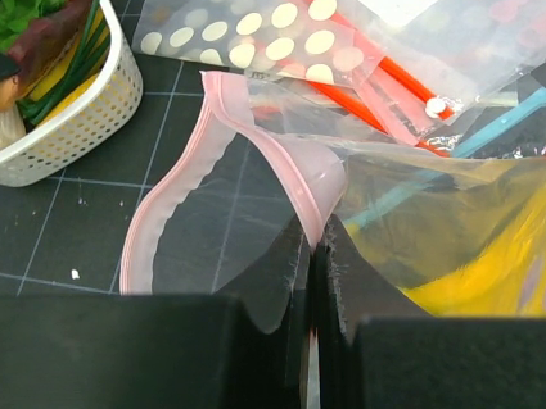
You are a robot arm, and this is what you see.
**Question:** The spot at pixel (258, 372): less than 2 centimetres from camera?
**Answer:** no

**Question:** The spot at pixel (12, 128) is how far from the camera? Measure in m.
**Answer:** 0.501 metres

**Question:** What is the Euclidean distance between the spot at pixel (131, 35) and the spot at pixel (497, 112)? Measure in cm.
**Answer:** 42.1 centimetres

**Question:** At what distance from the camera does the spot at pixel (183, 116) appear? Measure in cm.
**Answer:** 53.4 centimetres

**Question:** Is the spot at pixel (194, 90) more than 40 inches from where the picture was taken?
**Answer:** no

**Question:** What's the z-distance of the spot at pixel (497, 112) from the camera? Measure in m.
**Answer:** 0.415 metres

